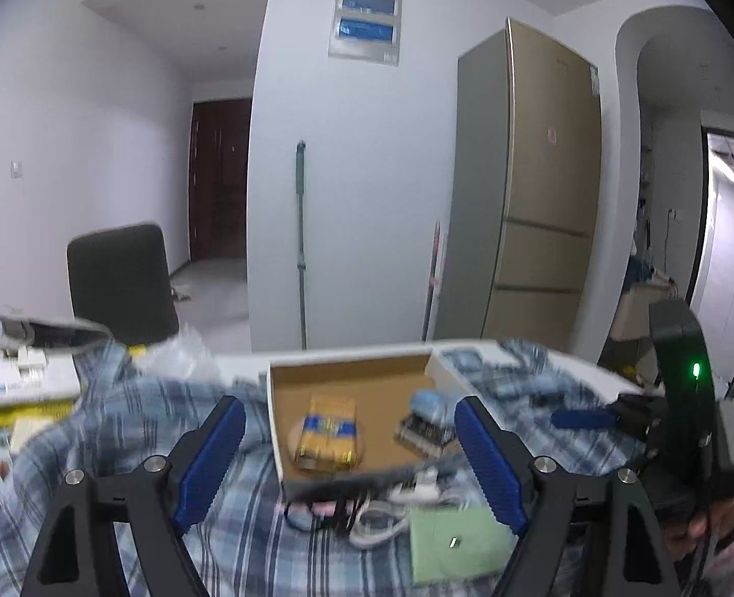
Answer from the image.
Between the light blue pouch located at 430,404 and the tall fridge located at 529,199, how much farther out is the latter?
666 mm
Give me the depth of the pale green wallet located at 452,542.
195 mm
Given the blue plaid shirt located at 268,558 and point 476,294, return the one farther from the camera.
Point 476,294
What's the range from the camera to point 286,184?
1287 mm
